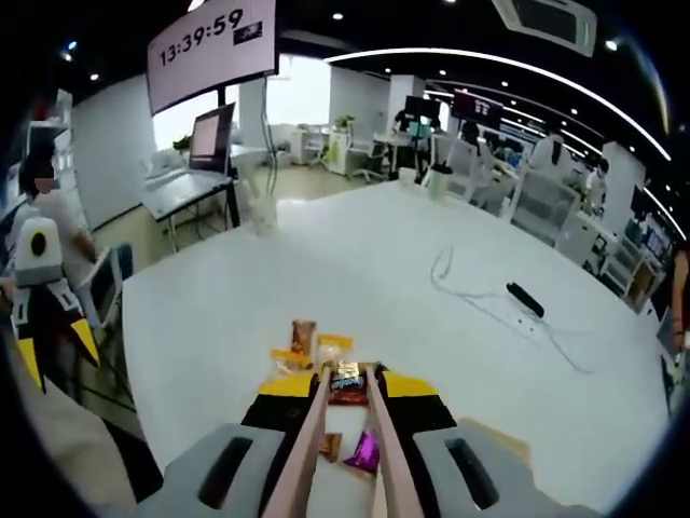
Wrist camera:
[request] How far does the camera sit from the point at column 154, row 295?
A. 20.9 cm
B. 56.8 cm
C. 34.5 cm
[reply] C
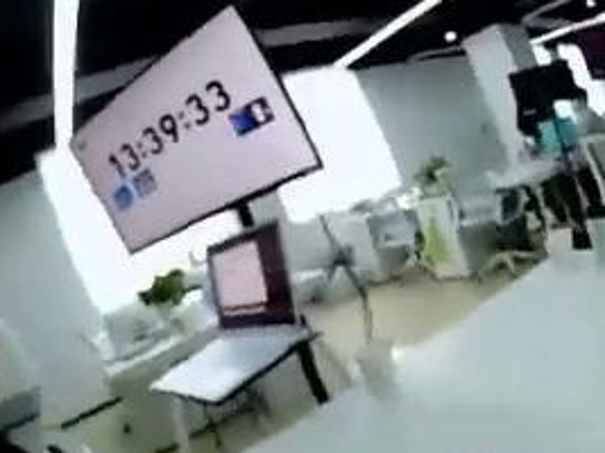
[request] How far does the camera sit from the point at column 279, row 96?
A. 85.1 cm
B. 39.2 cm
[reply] A
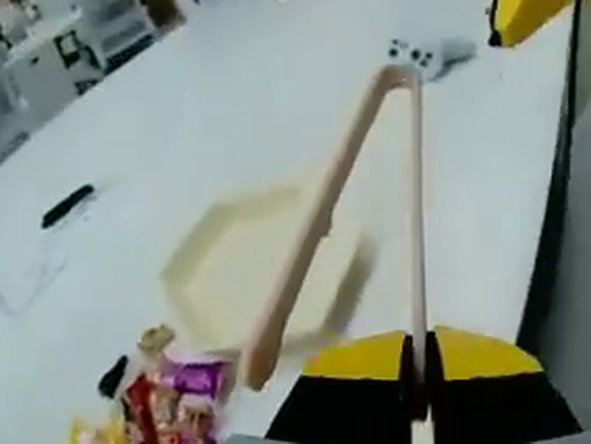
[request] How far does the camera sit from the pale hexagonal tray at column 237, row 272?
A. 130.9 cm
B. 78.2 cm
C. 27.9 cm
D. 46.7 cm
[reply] D
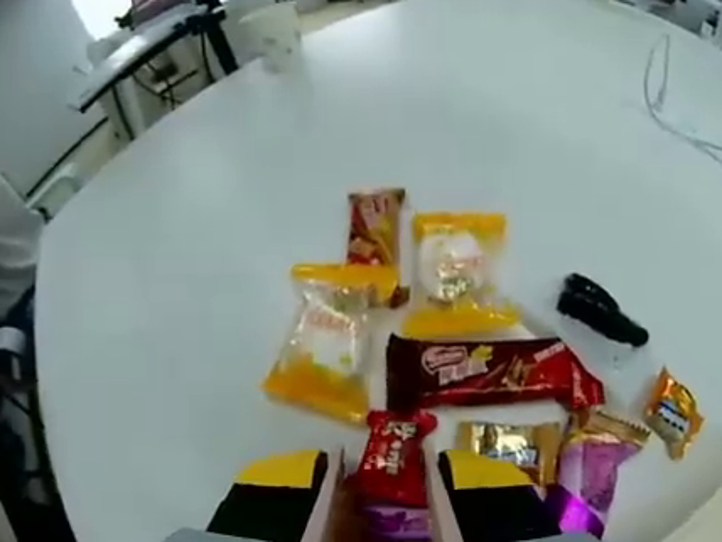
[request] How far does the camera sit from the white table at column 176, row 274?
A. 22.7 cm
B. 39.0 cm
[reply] A
